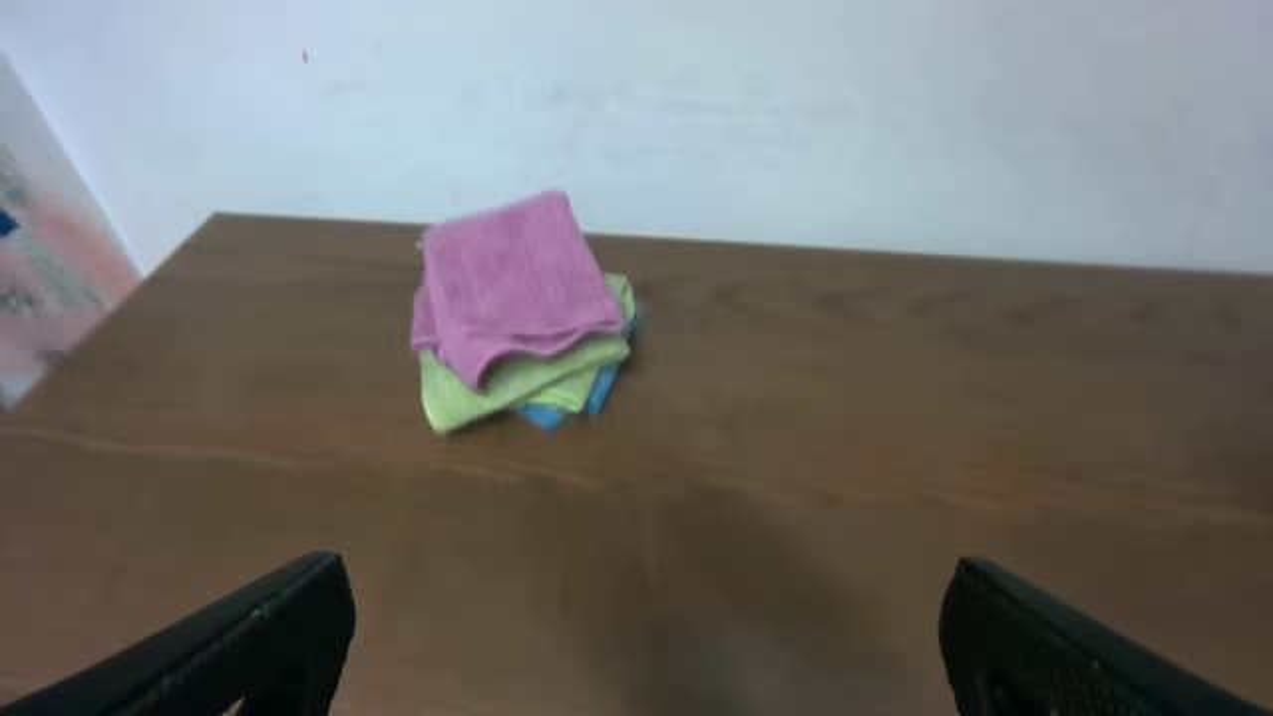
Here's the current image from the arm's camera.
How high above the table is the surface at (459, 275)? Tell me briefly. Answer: Relative to the table, the height of the surface at (459, 275) is 105 mm.
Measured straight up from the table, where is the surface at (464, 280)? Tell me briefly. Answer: Relative to the table, the height of the surface at (464, 280) is 104 mm.
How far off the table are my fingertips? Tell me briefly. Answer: The tool tip's height over the table is 331 mm.
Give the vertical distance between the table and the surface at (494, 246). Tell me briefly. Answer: Relative to the table, the height of the surface at (494, 246) is 114 mm.
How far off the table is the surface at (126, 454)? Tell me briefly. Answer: Measured up from the table, the surface at (126, 454) is at 0 mm.
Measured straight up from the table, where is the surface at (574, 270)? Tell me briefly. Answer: The surface at (574, 270) is 112 mm above the table.
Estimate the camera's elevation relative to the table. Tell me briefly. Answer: The lens's height over the table is 421 mm.
